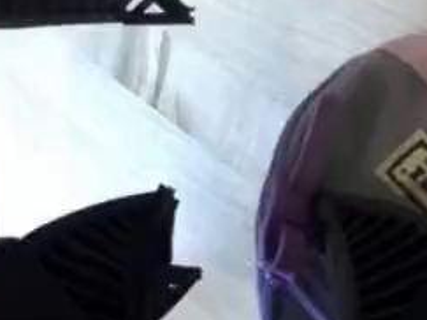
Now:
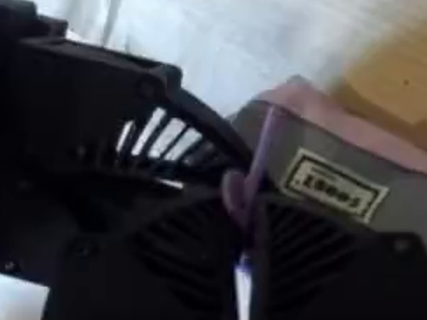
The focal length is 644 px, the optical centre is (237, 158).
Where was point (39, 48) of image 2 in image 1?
moved
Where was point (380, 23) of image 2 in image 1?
out of view
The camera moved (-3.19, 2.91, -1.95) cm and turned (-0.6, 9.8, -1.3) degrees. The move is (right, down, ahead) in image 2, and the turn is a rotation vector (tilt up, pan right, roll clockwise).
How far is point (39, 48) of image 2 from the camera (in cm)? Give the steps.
In image 1: it moved, so can't triangulate
Estimated depth ≈ 20.9 cm
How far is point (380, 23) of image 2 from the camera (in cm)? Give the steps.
In image 1: out of view, so can't triangulate
Estimated depth ≈ 29.1 cm
